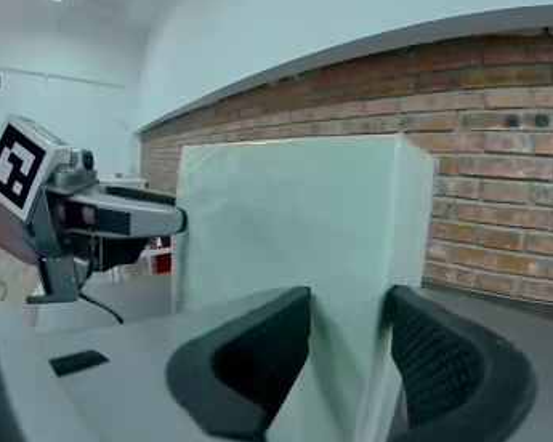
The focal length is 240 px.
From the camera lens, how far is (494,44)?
326 millimetres

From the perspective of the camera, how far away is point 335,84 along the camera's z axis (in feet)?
2.433

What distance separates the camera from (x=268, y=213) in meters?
0.129

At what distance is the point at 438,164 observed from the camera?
0.517 metres

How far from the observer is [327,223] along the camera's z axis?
0.108 meters

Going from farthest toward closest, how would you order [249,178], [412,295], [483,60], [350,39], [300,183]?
[350,39] → [483,60] → [249,178] → [300,183] → [412,295]

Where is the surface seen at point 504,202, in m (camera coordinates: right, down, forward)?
(0.520, -0.018, 0.403)

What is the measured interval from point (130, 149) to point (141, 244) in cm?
427.2

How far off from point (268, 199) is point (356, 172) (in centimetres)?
5.0

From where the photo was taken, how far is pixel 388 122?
0.612 meters

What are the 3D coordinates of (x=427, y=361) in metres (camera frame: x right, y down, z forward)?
(0.046, 0.050, 0.067)

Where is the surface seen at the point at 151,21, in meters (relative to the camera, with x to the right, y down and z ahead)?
(-2.235, -2.942, 3.061)

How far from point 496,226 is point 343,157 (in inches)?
23.03

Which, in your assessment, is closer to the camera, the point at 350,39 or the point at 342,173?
the point at 342,173

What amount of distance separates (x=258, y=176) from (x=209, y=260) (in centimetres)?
7.3

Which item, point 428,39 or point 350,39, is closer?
point 428,39

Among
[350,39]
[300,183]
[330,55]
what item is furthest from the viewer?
[330,55]

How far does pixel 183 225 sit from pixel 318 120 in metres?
0.753

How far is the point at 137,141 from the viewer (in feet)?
12.221

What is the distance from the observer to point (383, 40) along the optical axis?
0.481 m

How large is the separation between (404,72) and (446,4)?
24.0 cm

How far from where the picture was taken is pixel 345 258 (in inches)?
4.11
